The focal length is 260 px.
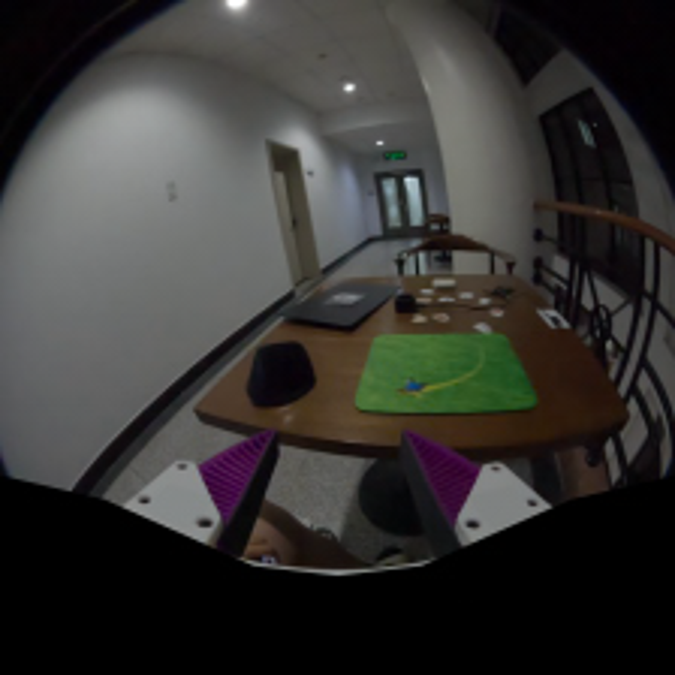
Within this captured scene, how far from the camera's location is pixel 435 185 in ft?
18.574

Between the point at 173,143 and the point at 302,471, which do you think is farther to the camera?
the point at 173,143

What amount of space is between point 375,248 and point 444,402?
6015 millimetres

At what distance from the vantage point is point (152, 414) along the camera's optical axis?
1455 mm

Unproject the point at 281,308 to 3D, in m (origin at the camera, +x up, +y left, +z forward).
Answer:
(0.335, 0.677, 3.122)

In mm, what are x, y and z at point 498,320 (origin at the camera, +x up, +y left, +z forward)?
(34, -344, 490)

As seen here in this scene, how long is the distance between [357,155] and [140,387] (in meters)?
7.040

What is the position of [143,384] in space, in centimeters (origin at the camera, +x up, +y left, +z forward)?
(-32.4, 132.6, 140.6)

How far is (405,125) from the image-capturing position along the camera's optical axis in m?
3.535

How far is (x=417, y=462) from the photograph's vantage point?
111 millimetres

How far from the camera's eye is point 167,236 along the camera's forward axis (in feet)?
4.892

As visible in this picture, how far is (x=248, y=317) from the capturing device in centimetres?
254.5

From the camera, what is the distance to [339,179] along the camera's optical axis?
15.155ft

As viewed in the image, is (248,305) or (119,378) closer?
(119,378)

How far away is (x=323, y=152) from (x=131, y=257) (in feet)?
13.148

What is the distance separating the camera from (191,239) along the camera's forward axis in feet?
5.657

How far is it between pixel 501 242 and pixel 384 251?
14.092 feet

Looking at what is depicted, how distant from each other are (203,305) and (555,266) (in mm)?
2821

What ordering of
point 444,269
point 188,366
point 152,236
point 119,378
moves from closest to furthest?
1. point 119,378
2. point 152,236
3. point 188,366
4. point 444,269

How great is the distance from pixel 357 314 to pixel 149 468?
5.039ft

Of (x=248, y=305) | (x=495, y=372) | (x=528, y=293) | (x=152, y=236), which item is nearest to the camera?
(x=495, y=372)

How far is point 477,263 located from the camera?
1.752 m

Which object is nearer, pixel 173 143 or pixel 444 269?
pixel 173 143
